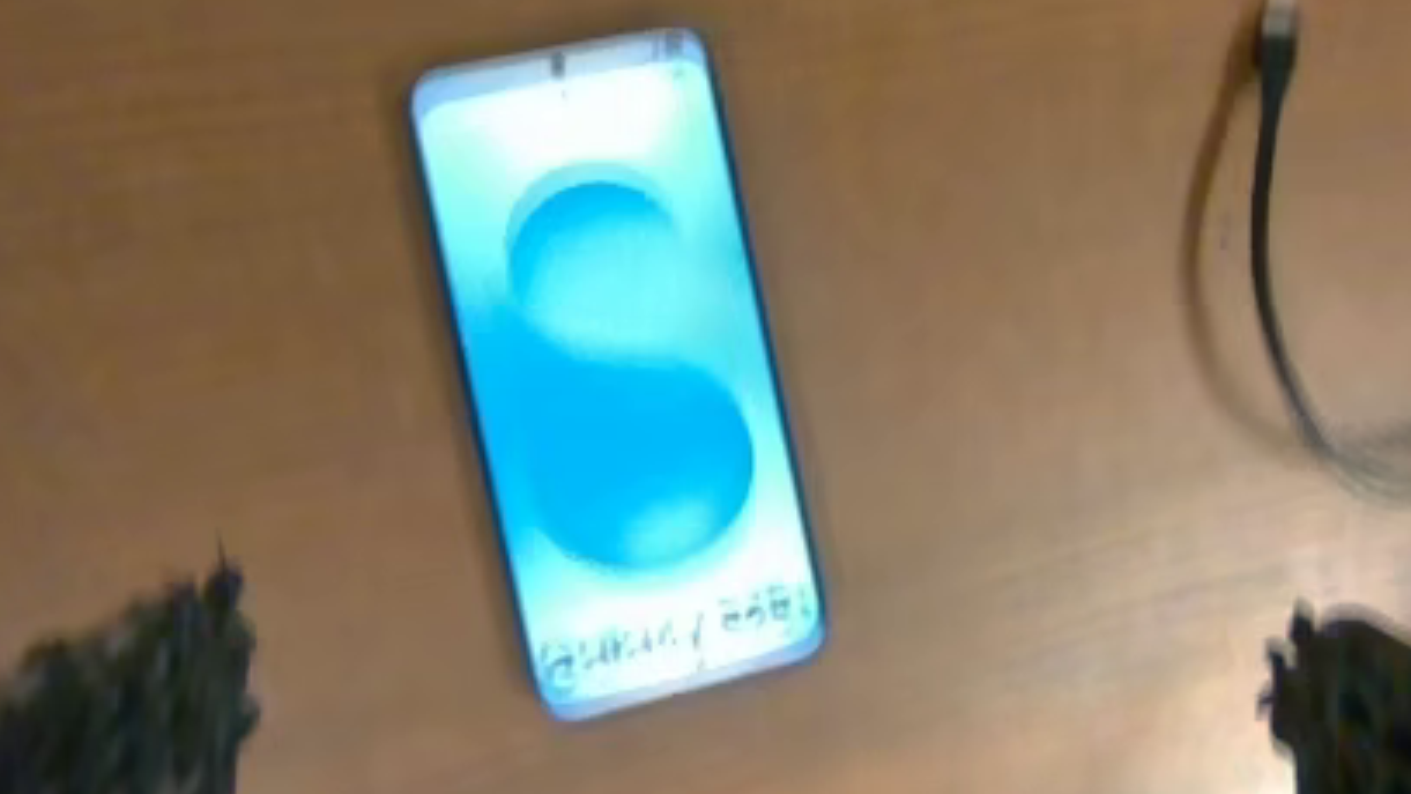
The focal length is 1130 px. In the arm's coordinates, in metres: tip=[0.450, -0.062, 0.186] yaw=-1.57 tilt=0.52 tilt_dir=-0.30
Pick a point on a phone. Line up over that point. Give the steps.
Phone: pixel (570, 143)
Spot straight below the gripper: (648, 427)
Gap right in the picture ~ -0.021 m
Gap up in the picture ~ 0.072 m
Picture right, in the arm's axes = (cos(yaw), sin(yaw)) = (cos(-1.57), sin(-1.57)) = (0.001, -1.000)
Picture up, in the arm's axes = (-sin(yaw), cos(yaw)) = (1.000, 0.001)
Move = gap right * picture right + gap up * picture up = -0.021 * (0.001, -1.000) + 0.072 * (1.000, 0.001) = (0.072, 0.021) m
Goal = tip + move = (0.450, -0.062) + (0.072, 0.021) = (0.522, -0.041) m
Length of the move = sqrt(0.072**2 + 0.021**2) = 0.075 m
Lined up before the move (within 0.02 m)? 0.075 >= 0.02, so no
